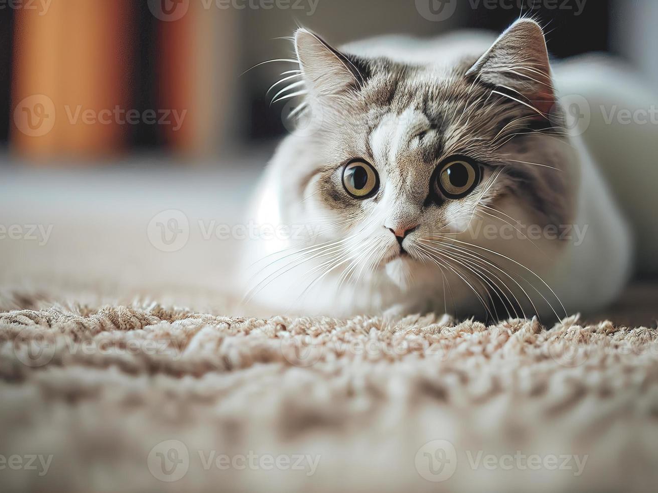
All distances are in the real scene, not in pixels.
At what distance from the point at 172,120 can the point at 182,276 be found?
375 centimetres

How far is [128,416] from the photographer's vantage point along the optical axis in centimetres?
46

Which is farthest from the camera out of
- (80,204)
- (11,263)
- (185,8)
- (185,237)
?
(185,8)

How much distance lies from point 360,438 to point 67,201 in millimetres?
2294

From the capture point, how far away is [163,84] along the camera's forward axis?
442 centimetres

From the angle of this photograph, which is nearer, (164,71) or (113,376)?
(113,376)

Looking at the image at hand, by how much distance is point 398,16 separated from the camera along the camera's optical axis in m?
4.22

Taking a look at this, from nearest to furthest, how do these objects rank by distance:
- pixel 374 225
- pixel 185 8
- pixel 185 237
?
pixel 374 225, pixel 185 237, pixel 185 8

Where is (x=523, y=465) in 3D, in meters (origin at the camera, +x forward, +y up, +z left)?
(0.42, -0.19, -0.17)

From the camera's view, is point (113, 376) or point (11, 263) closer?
point (113, 376)

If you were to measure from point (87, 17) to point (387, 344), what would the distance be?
4.33m

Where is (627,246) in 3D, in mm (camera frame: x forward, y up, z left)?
(1162, -1, -701)

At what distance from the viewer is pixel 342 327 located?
27.7 inches

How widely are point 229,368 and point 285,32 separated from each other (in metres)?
4.29

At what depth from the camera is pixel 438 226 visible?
733mm

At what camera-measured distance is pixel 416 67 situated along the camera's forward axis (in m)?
0.89

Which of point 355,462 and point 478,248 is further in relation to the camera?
point 478,248

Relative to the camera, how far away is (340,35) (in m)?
4.25

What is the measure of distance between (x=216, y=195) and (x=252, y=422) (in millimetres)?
2200

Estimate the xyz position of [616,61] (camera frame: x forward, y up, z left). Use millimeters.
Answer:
(2135, 800, -1240)

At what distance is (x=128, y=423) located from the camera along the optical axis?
0.45 m

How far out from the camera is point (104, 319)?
0.69m

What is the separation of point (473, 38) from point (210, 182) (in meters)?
2.19
